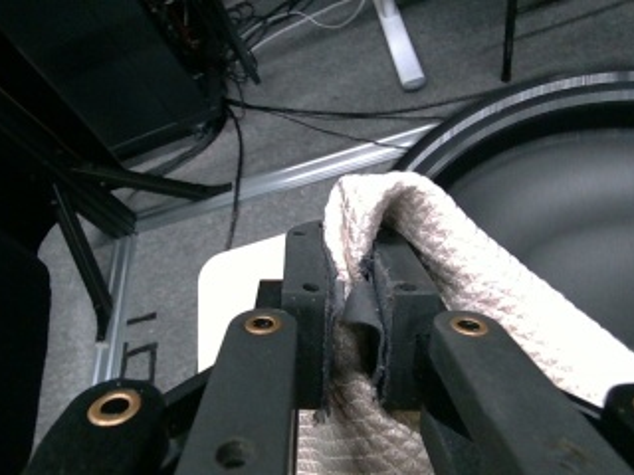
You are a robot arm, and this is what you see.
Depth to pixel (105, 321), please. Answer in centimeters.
118.8
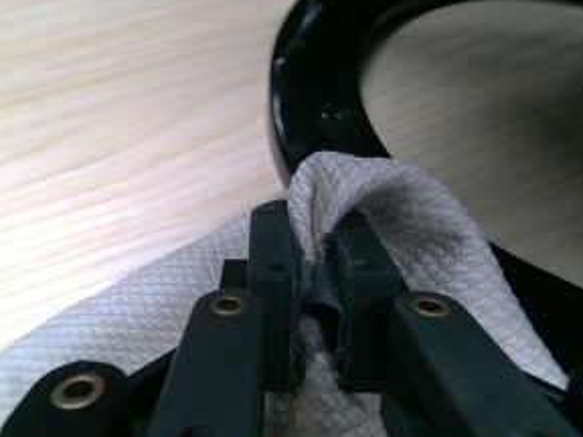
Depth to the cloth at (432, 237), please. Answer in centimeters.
11.3
